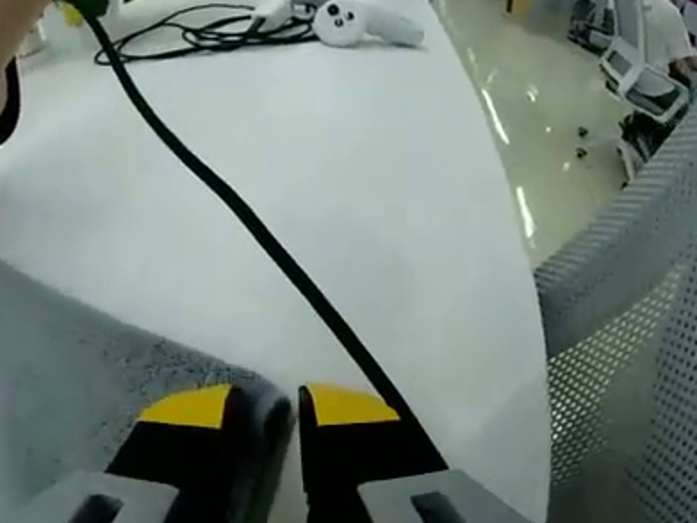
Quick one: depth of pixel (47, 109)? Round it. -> 27 cm.
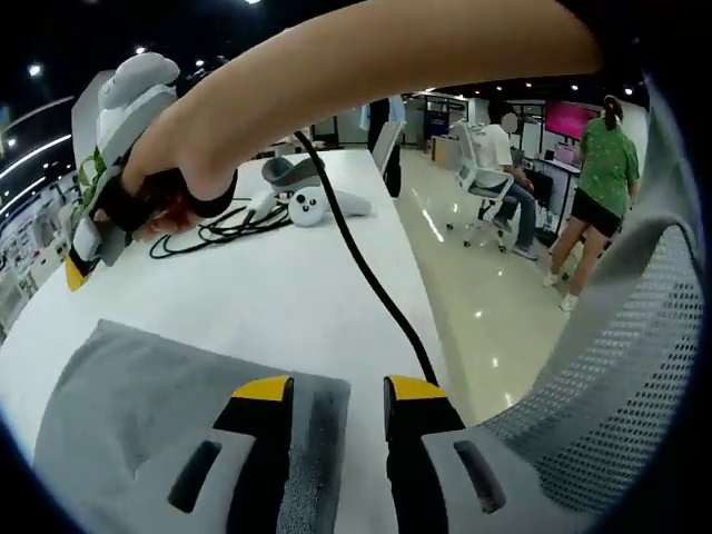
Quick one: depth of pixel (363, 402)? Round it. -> 14 cm.
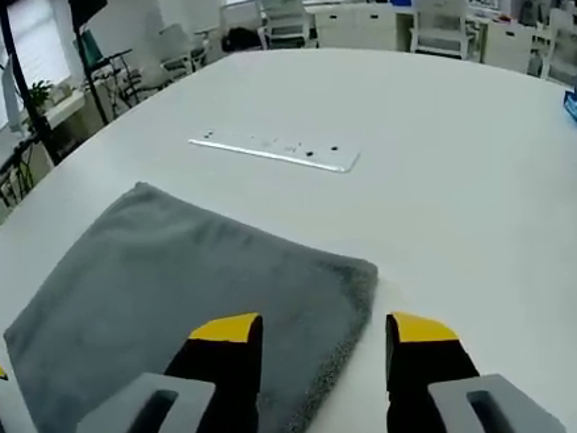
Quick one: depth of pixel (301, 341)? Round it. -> 19 cm.
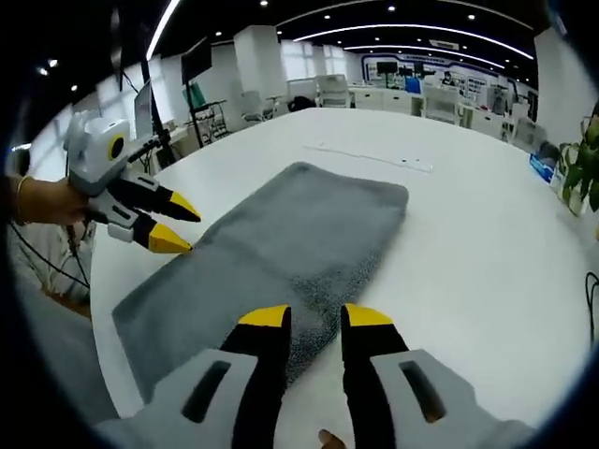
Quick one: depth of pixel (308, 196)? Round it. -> 26 cm.
